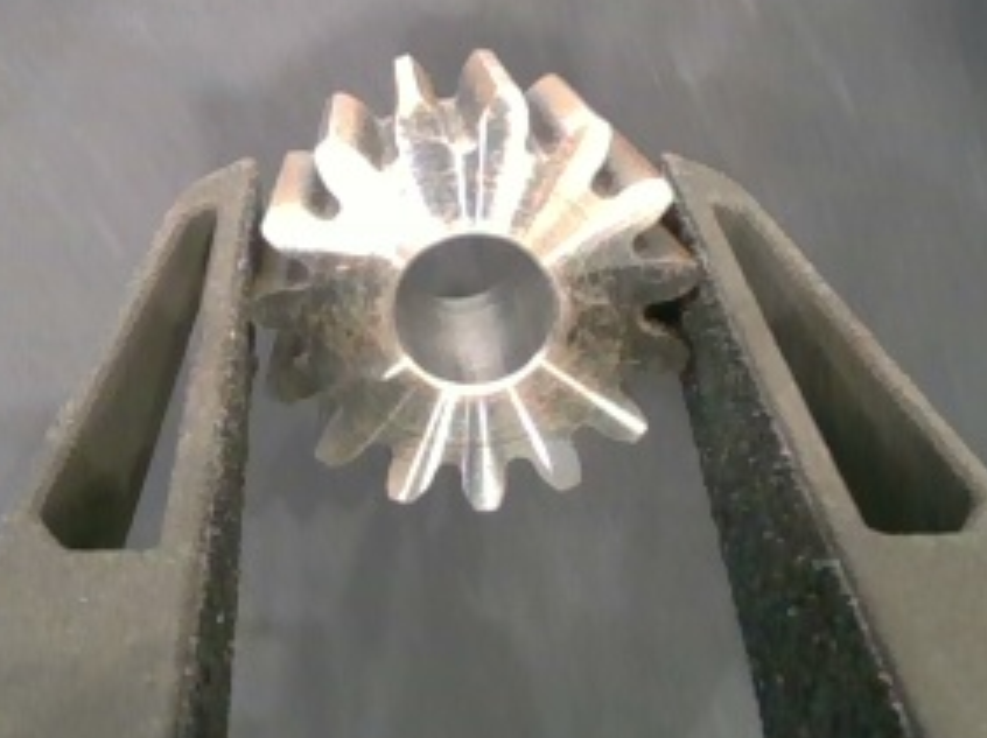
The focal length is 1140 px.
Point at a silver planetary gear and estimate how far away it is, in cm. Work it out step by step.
Pixel: (477, 341)
Edges: (452, 466), (502, 67)
Size in the image = sqrt((502 - 452)^2 + (466 - 67)^2) = 402 px
Actual size ≈ 3.8 cm
Depth = focal length * actual size / size in the image = 1140 * 3.8 / 402 = 10.8 cm
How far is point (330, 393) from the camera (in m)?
0.110
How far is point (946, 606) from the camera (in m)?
0.070
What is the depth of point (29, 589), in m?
0.072
